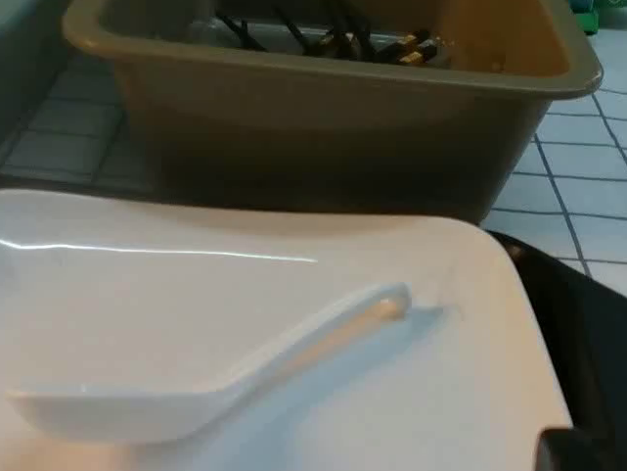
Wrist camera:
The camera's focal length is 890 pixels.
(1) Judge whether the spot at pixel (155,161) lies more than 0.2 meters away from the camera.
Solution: Yes.
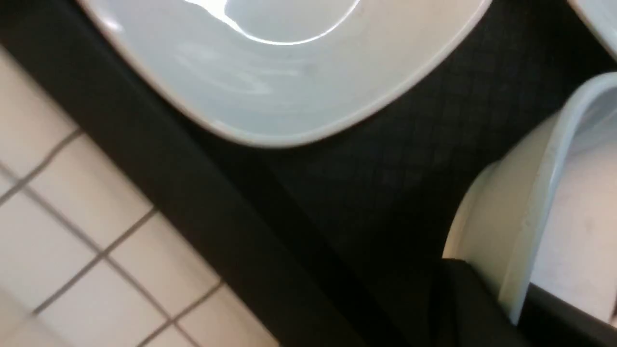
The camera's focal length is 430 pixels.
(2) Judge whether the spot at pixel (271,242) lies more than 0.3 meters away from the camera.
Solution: No.
